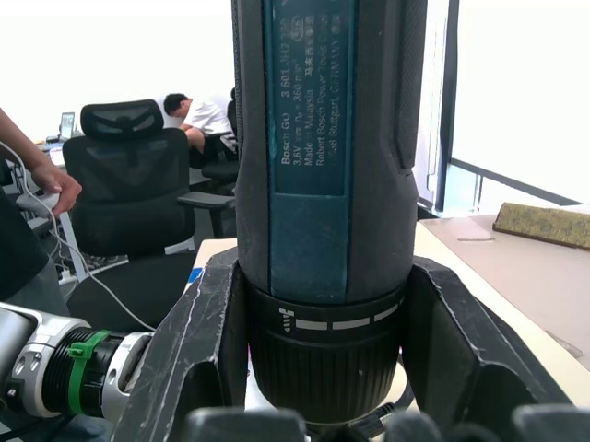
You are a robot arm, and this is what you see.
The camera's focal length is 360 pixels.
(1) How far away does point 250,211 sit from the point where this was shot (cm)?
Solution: About 6.9 cm.
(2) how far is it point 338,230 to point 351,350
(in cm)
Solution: About 2.6 cm.
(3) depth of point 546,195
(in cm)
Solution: About 95.8 cm.
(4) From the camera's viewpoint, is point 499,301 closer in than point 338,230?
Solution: No.
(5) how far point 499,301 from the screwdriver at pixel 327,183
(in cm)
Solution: About 44.0 cm.
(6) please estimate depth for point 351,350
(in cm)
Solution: About 7.2 cm.
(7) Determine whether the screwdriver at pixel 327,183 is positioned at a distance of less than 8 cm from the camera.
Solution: Yes.
